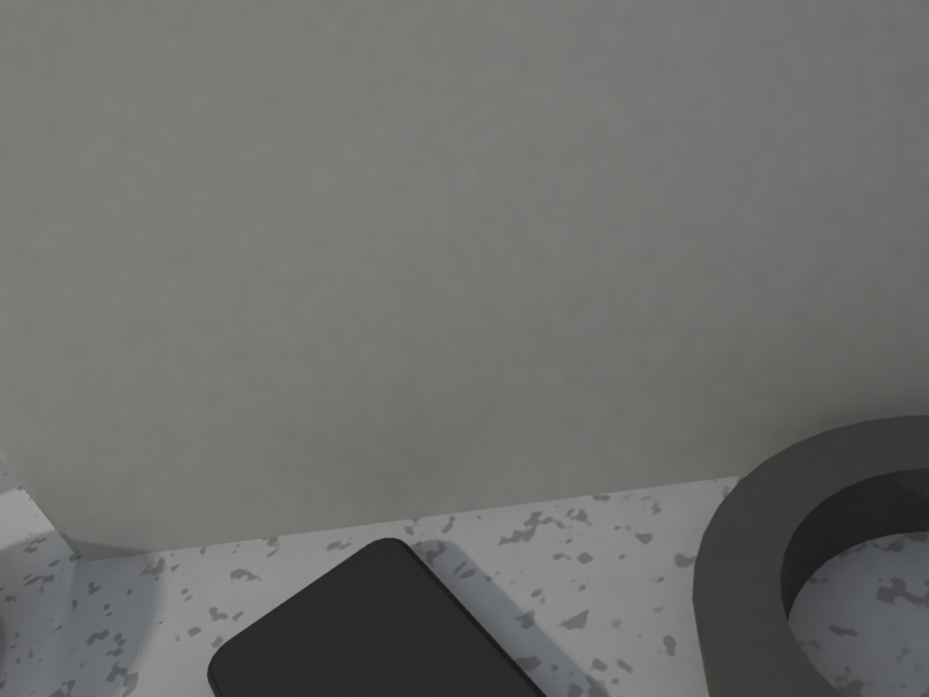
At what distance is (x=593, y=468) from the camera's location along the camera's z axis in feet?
0.868

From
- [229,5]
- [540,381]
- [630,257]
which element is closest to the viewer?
[229,5]

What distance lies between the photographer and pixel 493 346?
240 millimetres

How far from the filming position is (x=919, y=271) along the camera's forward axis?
216 millimetres

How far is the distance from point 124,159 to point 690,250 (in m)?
0.145

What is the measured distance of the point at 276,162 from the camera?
212 millimetres

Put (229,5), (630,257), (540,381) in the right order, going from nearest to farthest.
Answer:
(229,5), (630,257), (540,381)

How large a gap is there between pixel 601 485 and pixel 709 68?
0.434ft

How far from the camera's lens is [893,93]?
19.0 centimetres

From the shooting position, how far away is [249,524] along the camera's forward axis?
29.2 cm

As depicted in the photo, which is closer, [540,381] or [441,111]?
[441,111]

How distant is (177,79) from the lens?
20.1 cm

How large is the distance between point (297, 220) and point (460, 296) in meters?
0.047

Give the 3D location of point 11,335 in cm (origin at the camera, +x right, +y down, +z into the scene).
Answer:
(-13.3, -0.4, 25.1)

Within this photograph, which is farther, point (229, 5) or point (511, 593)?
point (511, 593)

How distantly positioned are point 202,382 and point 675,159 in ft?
0.492

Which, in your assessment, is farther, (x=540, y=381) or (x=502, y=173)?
(x=540, y=381)

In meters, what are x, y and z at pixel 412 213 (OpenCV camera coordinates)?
(-0.013, -0.034, 0.217)

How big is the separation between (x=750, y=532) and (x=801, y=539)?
0.045 feet

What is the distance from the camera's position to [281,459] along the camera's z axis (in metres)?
0.273

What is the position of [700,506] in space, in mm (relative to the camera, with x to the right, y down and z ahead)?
(71, 48, 256)

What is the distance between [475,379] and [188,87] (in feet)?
0.357

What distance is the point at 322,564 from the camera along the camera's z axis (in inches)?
10.96
